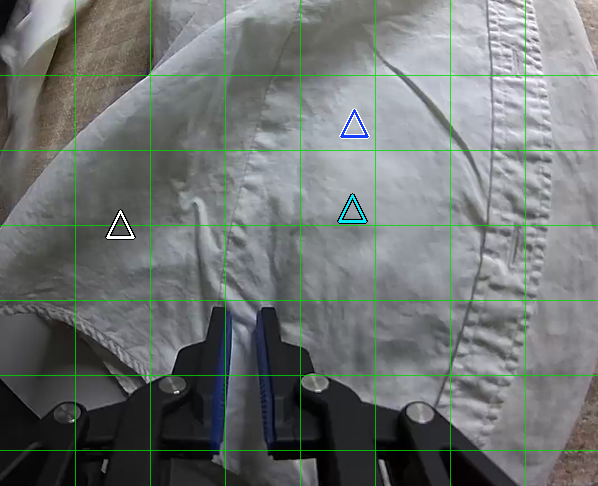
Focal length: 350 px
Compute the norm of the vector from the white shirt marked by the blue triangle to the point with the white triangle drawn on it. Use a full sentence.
The real-world distance between the white shirt marked by the blue triangle and the point with the white triangle drawn on it is approximately 97 millimetres.

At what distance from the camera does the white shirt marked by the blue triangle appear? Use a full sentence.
The camera sees the white shirt marked by the blue triangle at a depth of 117 millimetres.

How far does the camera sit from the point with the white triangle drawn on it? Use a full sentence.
The depth of the point with the white triangle drawn on it is 122 millimetres.

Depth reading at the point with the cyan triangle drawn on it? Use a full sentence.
From the viewpoint of this photo, the point with the cyan triangle drawn on it is 112 millimetres away.

